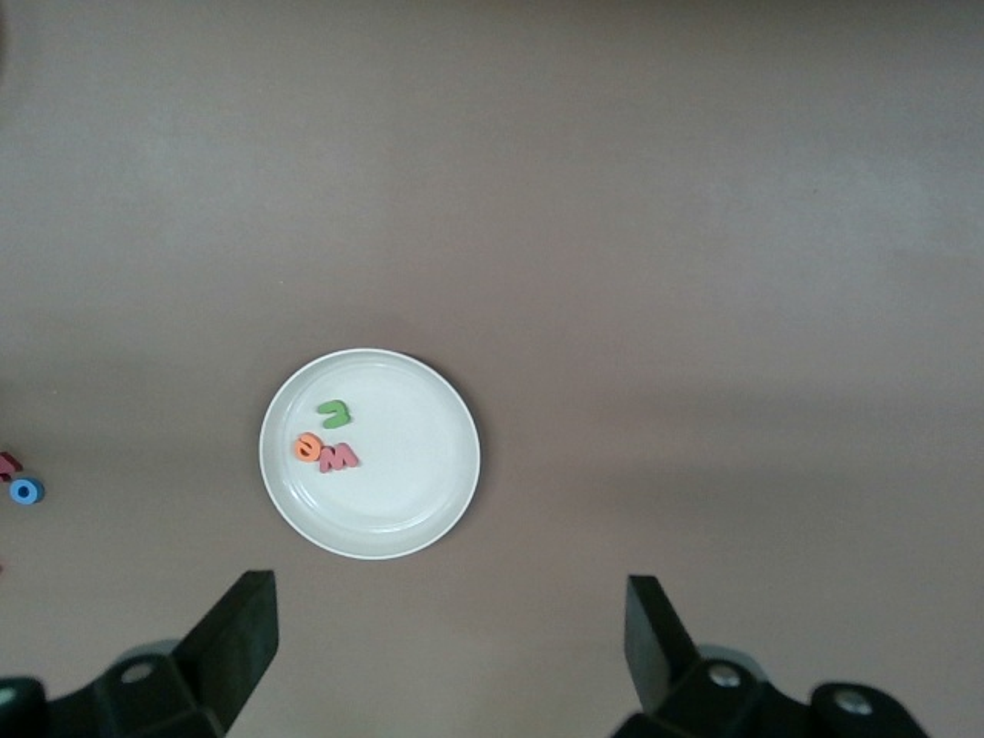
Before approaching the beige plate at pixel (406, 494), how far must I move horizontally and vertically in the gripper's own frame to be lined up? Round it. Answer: left 7 cm / down 10 cm
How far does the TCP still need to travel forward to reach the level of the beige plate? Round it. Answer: 39 cm
